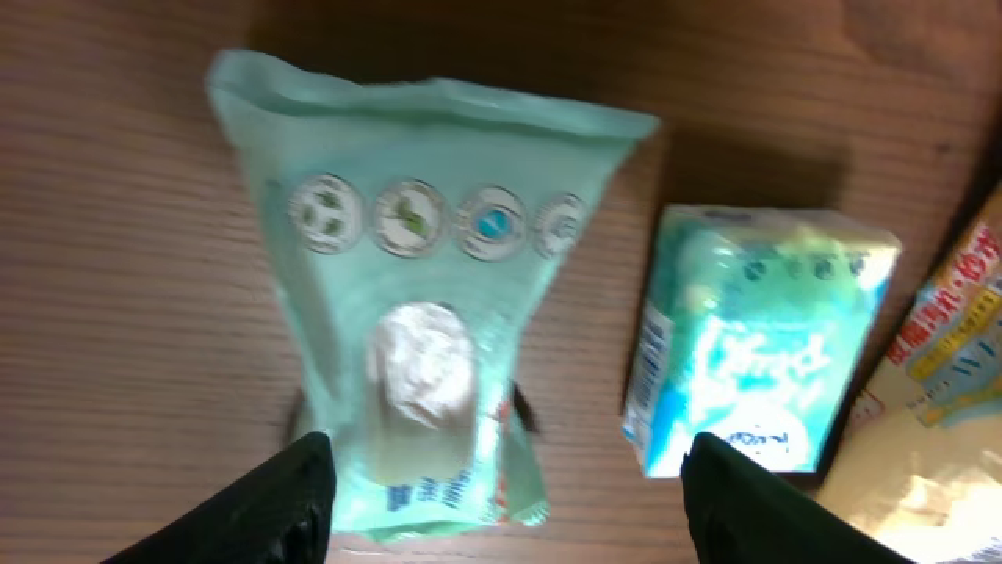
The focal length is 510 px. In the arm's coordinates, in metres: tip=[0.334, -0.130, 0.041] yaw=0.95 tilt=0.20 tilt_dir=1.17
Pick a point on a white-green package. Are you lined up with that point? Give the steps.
White-green package: at (426, 182)
Where the gripper would land: (482, 396)
Error right in the image ≈ -0.009 m
Error up in the image ≈ 0.047 m
Image right, in the arm's axes = (cos(yaw), sin(yaw)) = (cos(0.95), sin(0.95)) = (0.582, 0.813)
Image up, in the arm's axes = (-sin(yaw), cos(yaw)) = (-0.813, 0.582)
Move = error right × image right + error up × image up = -0.009 × (0.582, 0.813) + 0.047 × (-0.813, 0.582) = (-0.043, 0.020) m
Goal = tip + move = (0.334, -0.130) + (-0.043, 0.020) = (0.291, -0.110) m
Length of the move = √((-0.043)² + 0.020²) = 0.047 m
Lined up (within 0.02 m)? 0.047 ≥ 0.02, so no
